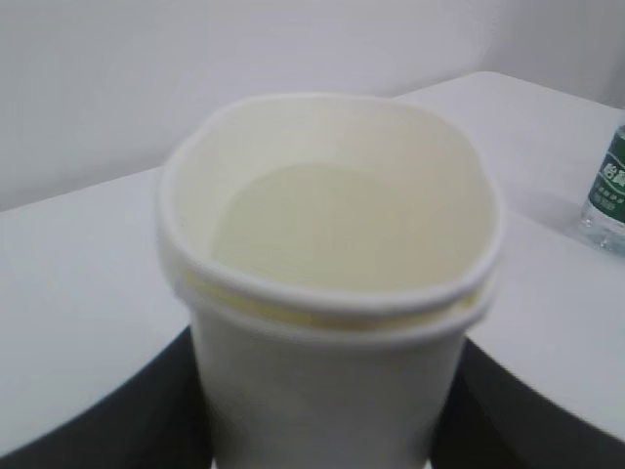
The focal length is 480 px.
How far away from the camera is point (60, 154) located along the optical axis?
1.149ft

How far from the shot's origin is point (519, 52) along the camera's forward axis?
74.1 centimetres

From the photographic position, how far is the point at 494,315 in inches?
10.43

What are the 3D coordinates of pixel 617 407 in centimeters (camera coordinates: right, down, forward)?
(13.8, 8.6, 21.9)

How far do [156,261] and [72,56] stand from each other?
156mm

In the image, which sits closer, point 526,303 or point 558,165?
point 526,303

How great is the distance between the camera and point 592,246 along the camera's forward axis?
0.336 metres

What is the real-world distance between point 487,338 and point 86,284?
0.213m

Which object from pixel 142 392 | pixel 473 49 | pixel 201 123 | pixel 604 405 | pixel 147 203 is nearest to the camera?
pixel 142 392

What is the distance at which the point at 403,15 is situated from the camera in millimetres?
536

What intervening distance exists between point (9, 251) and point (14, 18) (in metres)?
0.140

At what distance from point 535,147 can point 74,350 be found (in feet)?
1.447

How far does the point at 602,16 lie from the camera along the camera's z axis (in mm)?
706

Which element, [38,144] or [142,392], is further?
[38,144]

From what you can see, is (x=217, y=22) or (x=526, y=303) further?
(x=217, y=22)

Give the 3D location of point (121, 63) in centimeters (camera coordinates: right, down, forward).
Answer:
(-13.7, -11.2, 34.8)

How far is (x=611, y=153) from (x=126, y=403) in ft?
1.164

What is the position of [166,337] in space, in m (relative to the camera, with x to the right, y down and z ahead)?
(-0.070, 0.057, 0.232)

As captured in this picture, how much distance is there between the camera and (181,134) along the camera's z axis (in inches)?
16.24

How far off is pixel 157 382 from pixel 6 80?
0.988ft

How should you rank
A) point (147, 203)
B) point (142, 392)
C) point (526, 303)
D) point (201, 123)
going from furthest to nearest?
point (201, 123) > point (147, 203) > point (526, 303) > point (142, 392)

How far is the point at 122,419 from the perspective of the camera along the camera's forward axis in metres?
0.070

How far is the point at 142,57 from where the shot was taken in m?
0.356
